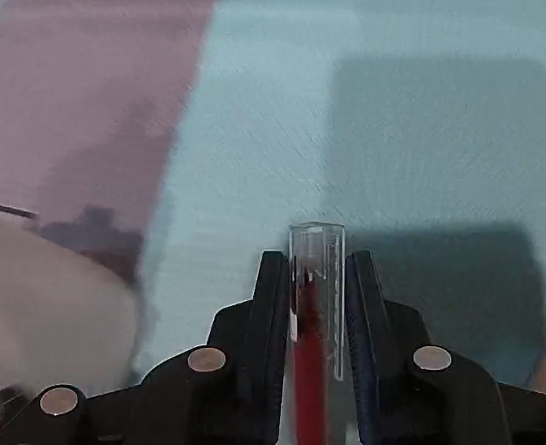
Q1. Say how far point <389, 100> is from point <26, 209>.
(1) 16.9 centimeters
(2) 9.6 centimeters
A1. (1)

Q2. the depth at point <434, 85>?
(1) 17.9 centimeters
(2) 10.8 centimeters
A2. (1)

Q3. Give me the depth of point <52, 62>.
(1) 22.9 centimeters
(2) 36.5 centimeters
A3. (1)

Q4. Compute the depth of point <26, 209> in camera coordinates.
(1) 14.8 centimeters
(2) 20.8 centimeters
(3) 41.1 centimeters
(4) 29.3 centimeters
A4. (2)

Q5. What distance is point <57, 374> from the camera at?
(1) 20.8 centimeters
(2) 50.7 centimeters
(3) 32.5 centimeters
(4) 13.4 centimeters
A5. (4)

